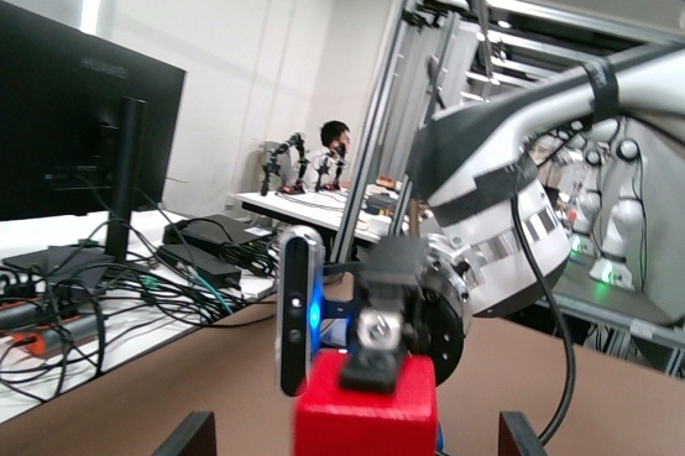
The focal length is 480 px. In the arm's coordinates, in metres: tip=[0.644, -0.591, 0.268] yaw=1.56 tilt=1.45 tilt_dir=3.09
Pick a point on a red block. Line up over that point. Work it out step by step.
Red block: pixel (364, 445)
Going straight down, the gripper lands at: (357, 424)
Gap right in the image ≈ 0.004 m
Gap up in the image ≈ -0.002 m
Image right, in the arm's axes = (cos(yaw), sin(yaw)) = (cos(1.56), sin(1.56)) = (0.011, 1.000)
Image up, in the arm's axes = (-sin(yaw), cos(yaw)) = (-1.000, 0.011)
Move = gap right × image right + gap up × image up = 0.004 × (0.011, 1.000) + (-0.002) × (-1.000, 0.011) = (0.002, 0.004) m
Target = tip + move = (0.644, -0.591) + (0.002, 0.004) = (0.646, -0.587) m
Length of the move = √(0.002² + 0.004²) = 0.004 m
Lined up before moving (within 0.02 m)? 0.004 < 0.02, so yes
